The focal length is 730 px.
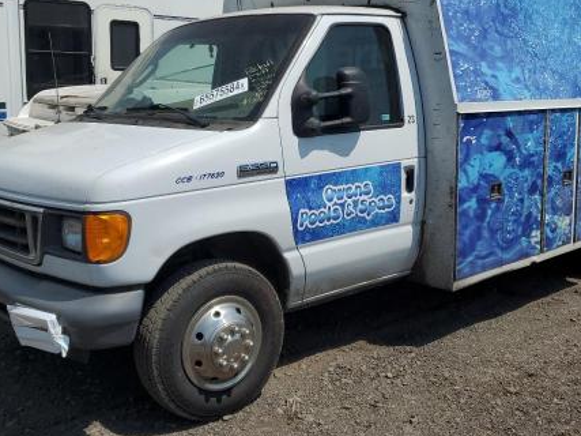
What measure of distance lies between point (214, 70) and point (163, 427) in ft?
6.96

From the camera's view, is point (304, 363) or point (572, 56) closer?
point (304, 363)

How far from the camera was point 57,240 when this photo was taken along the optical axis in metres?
3.59

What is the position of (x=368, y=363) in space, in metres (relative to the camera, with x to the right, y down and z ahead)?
(0.49, 0.92, 4.65)

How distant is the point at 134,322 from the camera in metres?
3.56

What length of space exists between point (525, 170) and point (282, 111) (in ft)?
7.07

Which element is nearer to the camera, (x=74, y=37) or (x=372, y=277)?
(x=372, y=277)

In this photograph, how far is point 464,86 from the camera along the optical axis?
183 inches

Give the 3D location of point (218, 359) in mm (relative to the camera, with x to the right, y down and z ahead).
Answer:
(-376, 734, 3830)

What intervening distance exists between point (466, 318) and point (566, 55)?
2.19 metres

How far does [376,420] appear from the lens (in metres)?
3.93

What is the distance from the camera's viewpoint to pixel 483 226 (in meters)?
4.93

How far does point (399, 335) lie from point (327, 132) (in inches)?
67.4

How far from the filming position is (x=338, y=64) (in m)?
4.39

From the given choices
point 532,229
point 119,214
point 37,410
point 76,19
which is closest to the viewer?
point 119,214

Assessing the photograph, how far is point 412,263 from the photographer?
4.89 m

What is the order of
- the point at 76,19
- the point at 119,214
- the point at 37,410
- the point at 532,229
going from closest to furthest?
1. the point at 119,214
2. the point at 37,410
3. the point at 532,229
4. the point at 76,19

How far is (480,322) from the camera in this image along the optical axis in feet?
17.9

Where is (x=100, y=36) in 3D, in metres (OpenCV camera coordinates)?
(-2.34, -2.23, 8.94)

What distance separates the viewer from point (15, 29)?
8.42 metres

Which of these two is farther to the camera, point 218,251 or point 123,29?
point 123,29

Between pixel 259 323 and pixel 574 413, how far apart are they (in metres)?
1.80

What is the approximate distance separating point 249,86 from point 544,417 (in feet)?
8.01
